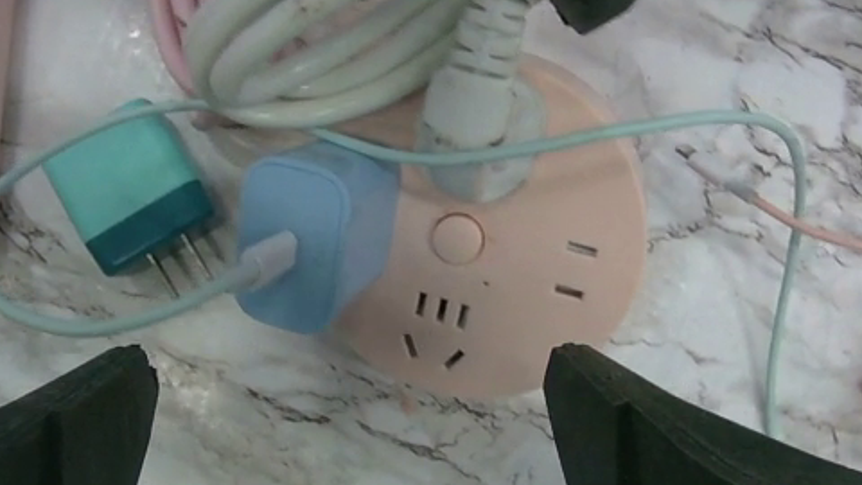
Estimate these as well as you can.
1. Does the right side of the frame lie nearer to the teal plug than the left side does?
no
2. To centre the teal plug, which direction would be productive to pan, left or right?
left
